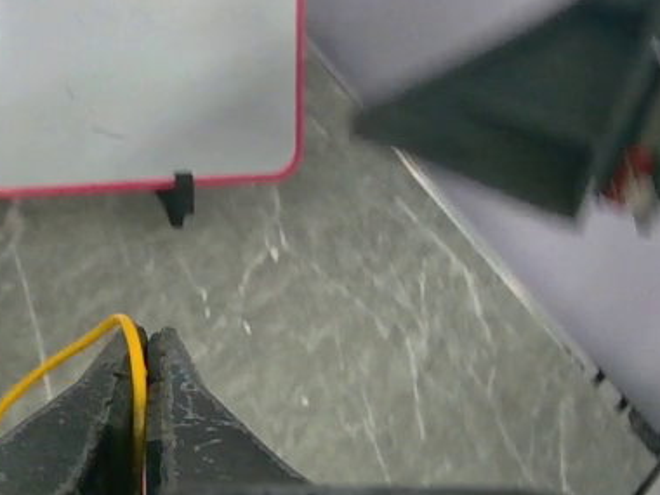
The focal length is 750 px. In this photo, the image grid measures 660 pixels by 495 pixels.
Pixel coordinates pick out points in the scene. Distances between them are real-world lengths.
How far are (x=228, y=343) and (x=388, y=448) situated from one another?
0.140 m

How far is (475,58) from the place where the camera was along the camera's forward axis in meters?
0.242

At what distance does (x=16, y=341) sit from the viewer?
0.459m

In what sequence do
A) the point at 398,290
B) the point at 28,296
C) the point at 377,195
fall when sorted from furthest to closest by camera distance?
the point at 377,195 > the point at 398,290 > the point at 28,296

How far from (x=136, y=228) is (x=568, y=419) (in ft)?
1.283

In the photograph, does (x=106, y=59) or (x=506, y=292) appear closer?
(x=106, y=59)

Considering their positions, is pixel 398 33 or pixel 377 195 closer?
pixel 377 195

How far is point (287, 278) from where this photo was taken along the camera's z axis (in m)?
0.599

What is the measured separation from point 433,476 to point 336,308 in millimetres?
143

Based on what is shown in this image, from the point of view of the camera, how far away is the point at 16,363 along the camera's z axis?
0.451m

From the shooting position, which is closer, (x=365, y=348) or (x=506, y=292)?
(x=365, y=348)

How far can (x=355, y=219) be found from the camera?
0.671m

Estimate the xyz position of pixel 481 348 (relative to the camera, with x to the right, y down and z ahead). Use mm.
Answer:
(123, 84, 663)

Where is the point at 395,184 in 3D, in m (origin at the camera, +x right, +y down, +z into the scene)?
(0.057, -0.058, 0.720)

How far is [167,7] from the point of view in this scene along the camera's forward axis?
20.49 inches

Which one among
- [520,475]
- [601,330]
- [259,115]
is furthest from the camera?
[601,330]

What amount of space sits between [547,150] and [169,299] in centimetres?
35.2

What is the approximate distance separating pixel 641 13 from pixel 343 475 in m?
0.390

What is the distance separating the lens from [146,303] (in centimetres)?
52.2

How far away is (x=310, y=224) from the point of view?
64.1 cm

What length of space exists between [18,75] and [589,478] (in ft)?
1.757

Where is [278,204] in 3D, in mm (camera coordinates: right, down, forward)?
(-45, -37, 636)

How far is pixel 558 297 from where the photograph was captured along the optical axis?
2.520 feet
